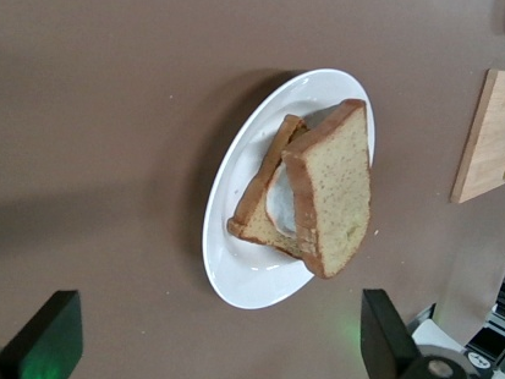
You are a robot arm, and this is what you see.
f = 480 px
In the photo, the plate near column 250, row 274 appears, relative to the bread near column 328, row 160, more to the left.
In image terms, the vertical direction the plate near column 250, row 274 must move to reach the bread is up.
